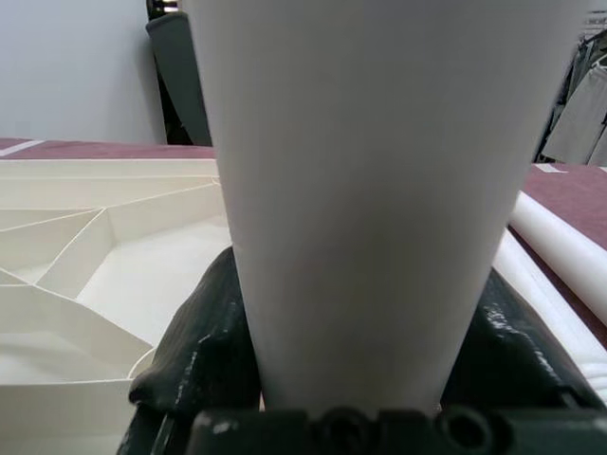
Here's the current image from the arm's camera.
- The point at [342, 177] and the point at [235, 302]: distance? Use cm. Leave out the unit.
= 2.7
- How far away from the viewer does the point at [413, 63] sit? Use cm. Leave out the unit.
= 5.1
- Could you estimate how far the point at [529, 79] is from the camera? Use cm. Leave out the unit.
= 5.4
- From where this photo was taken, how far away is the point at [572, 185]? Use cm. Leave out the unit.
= 48.6
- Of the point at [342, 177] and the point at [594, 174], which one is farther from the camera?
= point at [594, 174]
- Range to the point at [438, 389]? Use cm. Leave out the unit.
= 6.3
